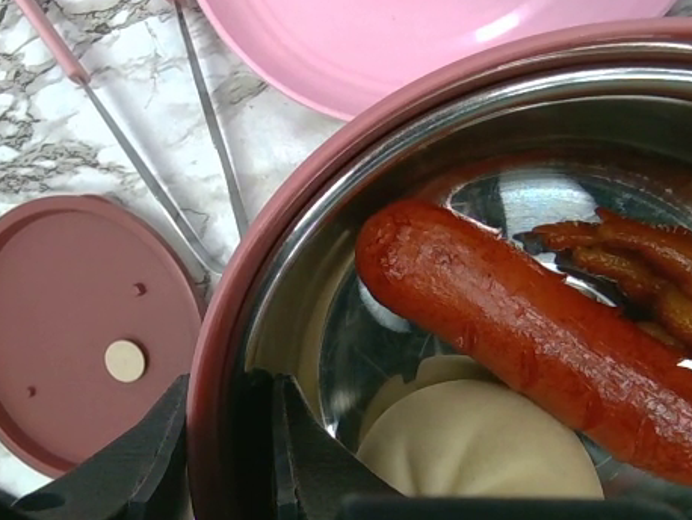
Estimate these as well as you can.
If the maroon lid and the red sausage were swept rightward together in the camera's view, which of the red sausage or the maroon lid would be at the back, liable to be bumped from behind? the maroon lid
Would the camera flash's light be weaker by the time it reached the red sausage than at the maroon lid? no
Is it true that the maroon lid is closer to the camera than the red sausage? no
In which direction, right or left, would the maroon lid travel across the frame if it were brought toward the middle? right
